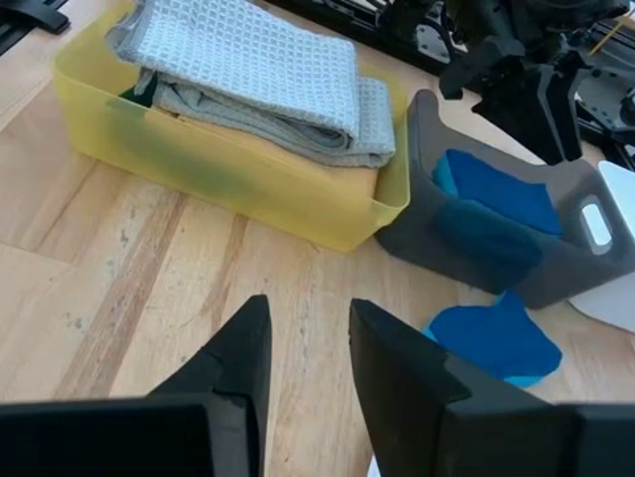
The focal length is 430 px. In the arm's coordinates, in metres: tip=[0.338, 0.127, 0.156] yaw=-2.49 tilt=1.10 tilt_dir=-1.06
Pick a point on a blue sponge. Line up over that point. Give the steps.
Blue sponge: pixel (490, 335)
Where the gripper would land: (211, 466)
Error right in the image: about 0.200 m
Error up in the image: about 0.101 m
Image right, in the arm's axes = (cos(yaw), sin(yaw)) = (cos(-2.49), sin(-2.49)) = (-0.795, -0.606)
Image up, in the arm's axes = (-sin(yaw), cos(yaw)) = (0.606, -0.795)
Move = error right * image right + error up * image up = 0.200 * (-0.795, -0.606) + 0.101 * (0.606, -0.795) = (-0.098, -0.201) m
New position = tip + move = (0.338, 0.127) + (-0.098, -0.201) = (0.240, -0.074) m
Distance to move = sqrt((-0.098)^2 + (-0.201)^2) = 0.224 m
Lined up before moving (within 0.02 m)? 0.224 >= 0.02, so no
